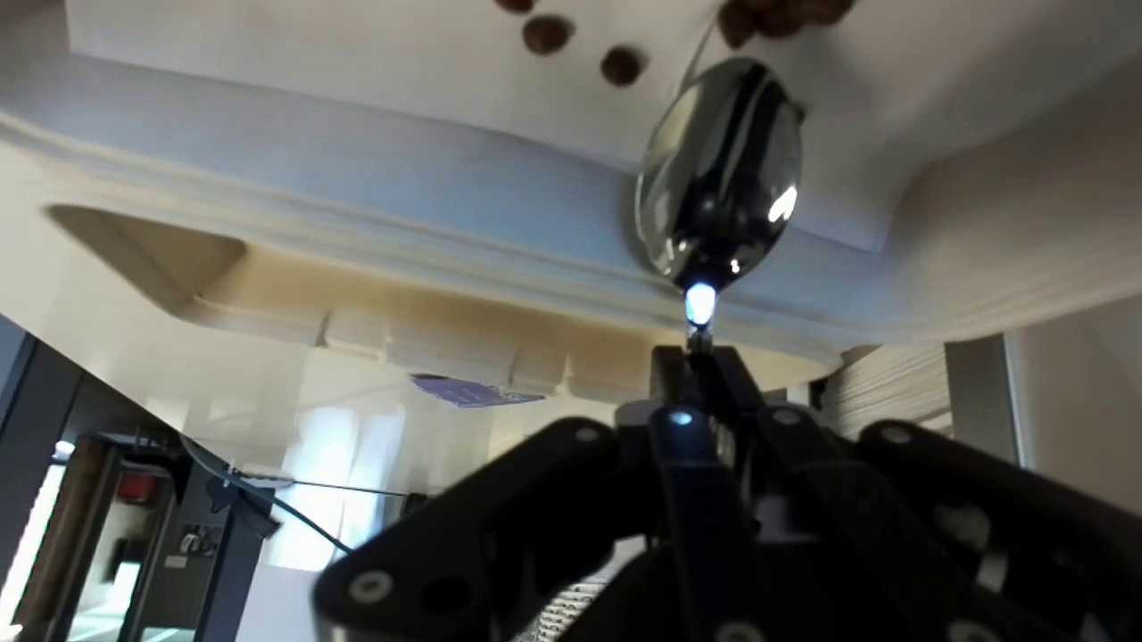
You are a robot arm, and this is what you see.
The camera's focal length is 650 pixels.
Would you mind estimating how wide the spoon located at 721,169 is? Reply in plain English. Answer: 3.7cm or so.
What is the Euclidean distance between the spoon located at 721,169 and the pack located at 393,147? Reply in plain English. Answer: My estimate is 7.6cm.
